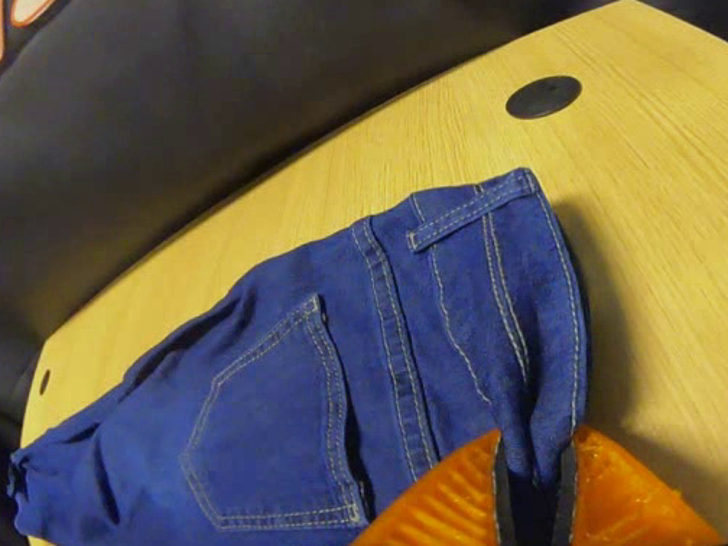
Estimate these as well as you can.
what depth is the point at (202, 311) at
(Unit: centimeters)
about 36.7 cm
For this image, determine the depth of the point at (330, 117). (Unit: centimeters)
about 44.3 cm
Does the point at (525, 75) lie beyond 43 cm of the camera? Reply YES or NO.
NO
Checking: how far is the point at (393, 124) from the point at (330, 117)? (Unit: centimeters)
about 9.7 cm
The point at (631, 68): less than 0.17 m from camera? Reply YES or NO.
NO
